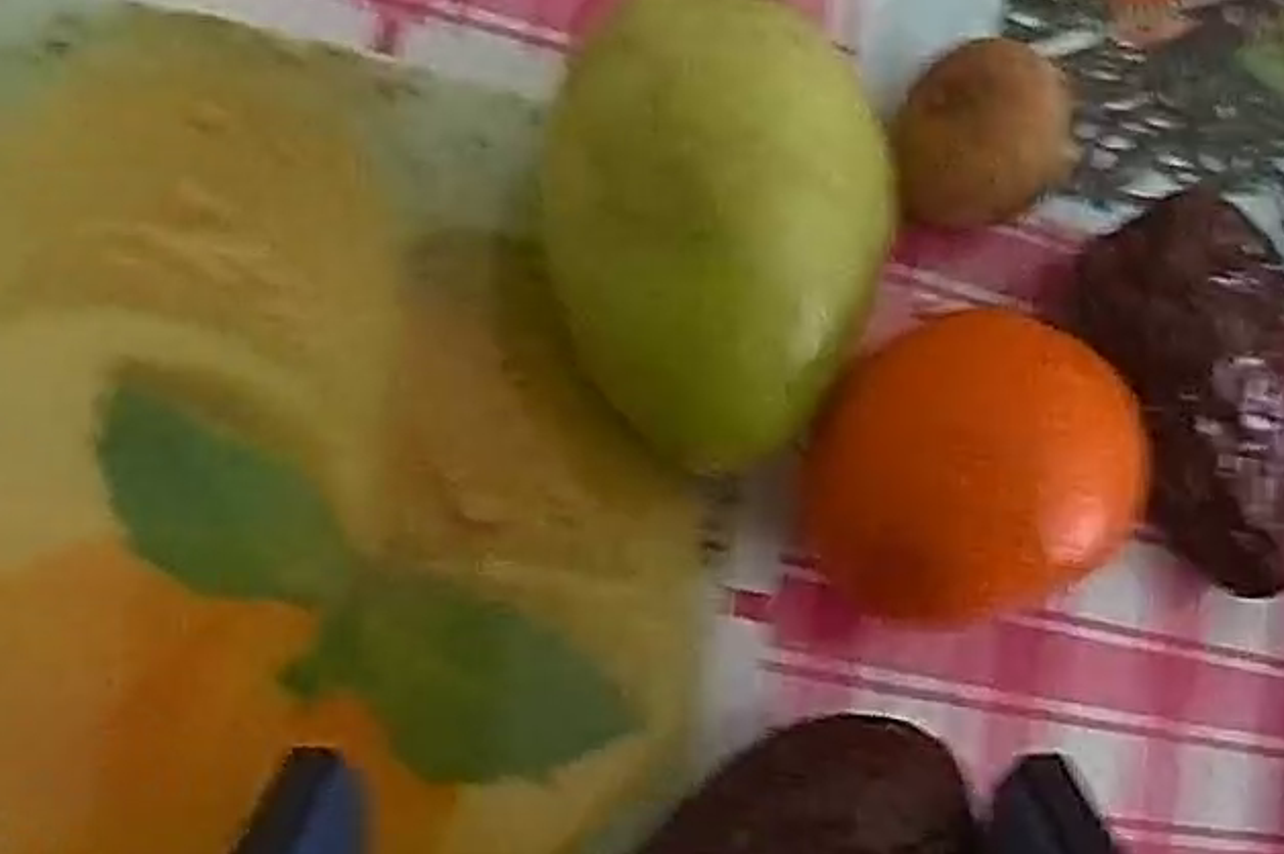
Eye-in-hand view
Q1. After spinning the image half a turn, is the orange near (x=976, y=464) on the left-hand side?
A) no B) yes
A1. B)

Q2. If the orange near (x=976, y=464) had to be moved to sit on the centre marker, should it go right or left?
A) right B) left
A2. B)

